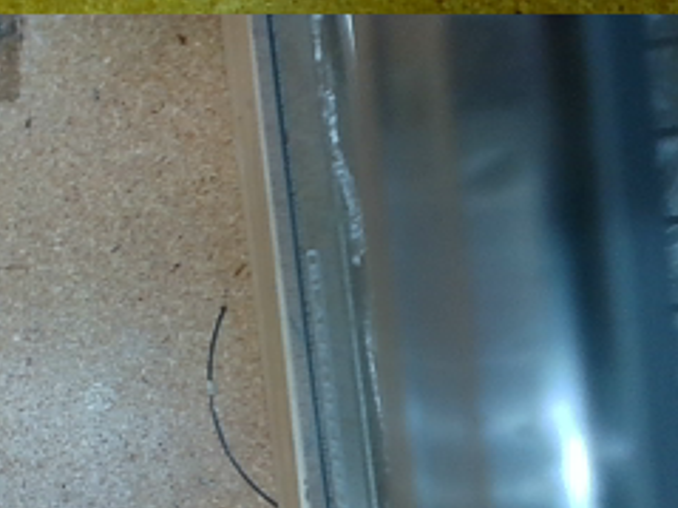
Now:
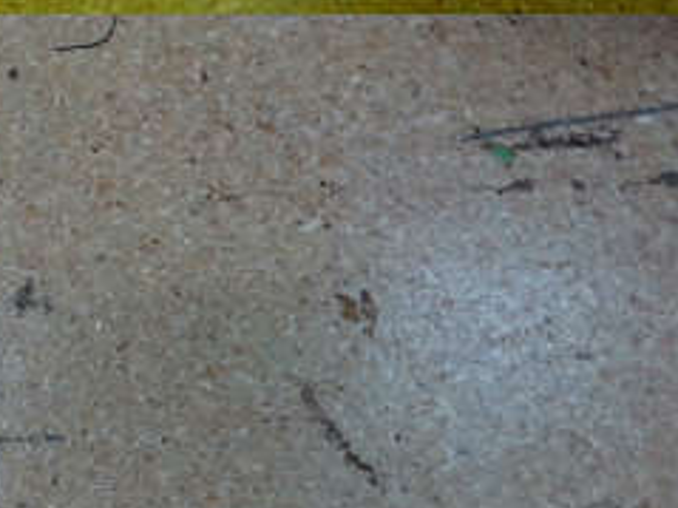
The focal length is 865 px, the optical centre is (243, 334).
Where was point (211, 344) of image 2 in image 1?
out of view
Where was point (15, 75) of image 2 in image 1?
out of view
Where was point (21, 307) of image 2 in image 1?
out of view
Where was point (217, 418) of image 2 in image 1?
out of view
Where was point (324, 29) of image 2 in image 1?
out of view
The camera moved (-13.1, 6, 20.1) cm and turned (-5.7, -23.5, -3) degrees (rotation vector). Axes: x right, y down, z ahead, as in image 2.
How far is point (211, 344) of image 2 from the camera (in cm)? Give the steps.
Match in image 1: out of view, so can't triangulate
Depth ≈ 17.7 cm
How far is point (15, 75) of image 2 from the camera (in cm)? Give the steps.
Match in image 1: out of view, so can't triangulate
Depth ≈ 18.0 cm
